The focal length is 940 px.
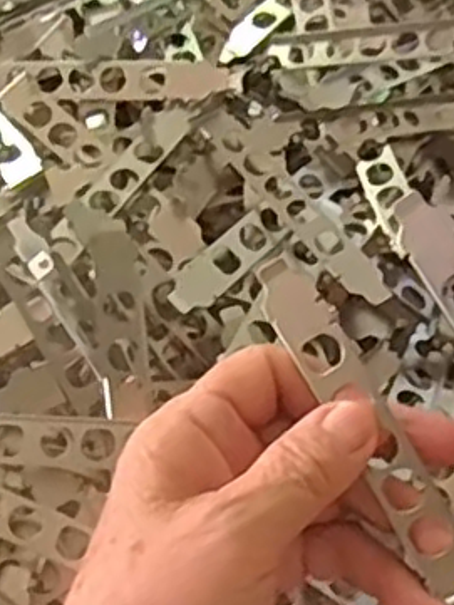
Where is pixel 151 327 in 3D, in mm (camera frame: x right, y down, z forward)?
(-31, 11, 381)

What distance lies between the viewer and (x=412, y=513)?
0.290m

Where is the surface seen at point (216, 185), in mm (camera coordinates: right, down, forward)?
(-5, -54, 440)

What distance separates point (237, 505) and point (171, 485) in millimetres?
23

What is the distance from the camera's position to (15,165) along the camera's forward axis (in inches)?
15.61

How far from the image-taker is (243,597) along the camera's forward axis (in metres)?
0.252

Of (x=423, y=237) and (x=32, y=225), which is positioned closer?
(x=423, y=237)

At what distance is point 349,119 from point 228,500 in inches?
9.64

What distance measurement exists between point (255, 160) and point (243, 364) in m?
0.151

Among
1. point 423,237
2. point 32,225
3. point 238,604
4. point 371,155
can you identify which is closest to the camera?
point 238,604

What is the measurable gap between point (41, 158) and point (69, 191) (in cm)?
2.0

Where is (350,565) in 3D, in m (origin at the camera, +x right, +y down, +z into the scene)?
(0.040, 0.085, 0.297)

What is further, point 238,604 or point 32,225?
point 32,225

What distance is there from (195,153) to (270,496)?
0.685 feet

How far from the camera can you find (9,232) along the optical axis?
36.4 centimetres

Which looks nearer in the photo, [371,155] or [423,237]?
[423,237]

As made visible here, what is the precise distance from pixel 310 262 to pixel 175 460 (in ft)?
0.479

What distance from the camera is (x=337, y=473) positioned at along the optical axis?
0.282 m

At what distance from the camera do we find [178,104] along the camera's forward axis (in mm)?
439

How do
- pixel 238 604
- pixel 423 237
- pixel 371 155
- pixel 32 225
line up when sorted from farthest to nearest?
pixel 371 155 > pixel 32 225 > pixel 423 237 > pixel 238 604

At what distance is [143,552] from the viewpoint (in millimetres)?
260

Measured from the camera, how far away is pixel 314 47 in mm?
478

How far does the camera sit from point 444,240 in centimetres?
30.5
